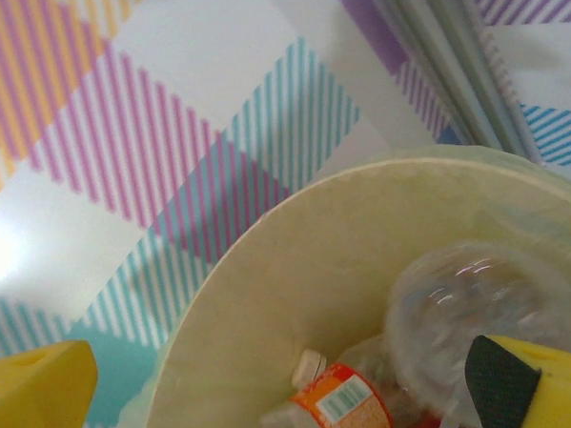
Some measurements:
- the bin seen at 289,273 distance to camera: 27.1 centimeters
- the metal frame post seen at 451,63 distance to camera: 30.3 centimeters
- the orange-labelled bottle seen at 341,406 distance to camera: 22.3 centimeters
- pixel 219,206 distance to camera: 28.6 centimeters
- pixel 81,205 distance to camera: 24.0 centimeters
- pixel 167,390 distance to camera: 23.2 centimeters
- which farther pixel 252,367 vs pixel 186,37: pixel 252,367
- pixel 515,3 distance to camera: 25.3 centimeters
